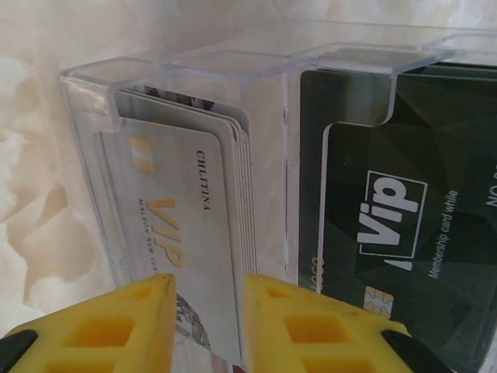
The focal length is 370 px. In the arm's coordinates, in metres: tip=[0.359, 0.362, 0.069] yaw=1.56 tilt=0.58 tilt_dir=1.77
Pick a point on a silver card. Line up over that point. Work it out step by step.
Silver card: at (181, 243)
Where the gripper would land: (166, 245)
Offset right in the picture: about 0.003 m
Offset up in the picture: about 0.001 m
Picture right, in the arm's axes = (cos(yaw), sin(yaw)) = (cos(1.56), sin(1.56)) = (0.011, 1.000)
Picture up, in the arm's axes = (-sin(yaw), cos(yaw)) = (-1.000, 0.011)
Move = offset right * picture right + offset up * picture up = 0.003 * (0.011, 1.000) + 0.001 * (-1.000, 0.011) = (-0.001, 0.003) m
Target = tip + move = (0.359, 0.362) + (-0.001, 0.003) = (0.358, 0.365) m
Distance to move = sqrt((-0.001)^2 + 0.003^2) = 0.003 m
Already lined up (within 0.02 m)? 0.003 < 0.02, so yes
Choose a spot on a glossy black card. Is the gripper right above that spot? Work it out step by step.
Glossy black card: at (395, 206)
Where the gripper would land: (166, 245)
Offset right in the picture: about 0.049 m
Offset up in the picture: about 0.018 m
Picture right, in the arm's axes = (cos(yaw), sin(yaw)) = (cos(1.56), sin(1.56)) = (0.011, 1.000)
Picture up, in the arm's axes = (-sin(yaw), cos(yaw)) = (-1.000, 0.011)
Move = offset right * picture right + offset up * picture up = 0.049 * (0.011, 1.000) + 0.018 * (-1.000, 0.011) = (-0.017, 0.049) m
Target = tip + move = (0.359, 0.362) + (-0.017, 0.049) = (0.342, 0.411) m
Distance to move = sqrt((-0.017)^2 + 0.049^2) = 0.052 m
Lined up (within 0.02 m)? 0.052 >= 0.02, so no
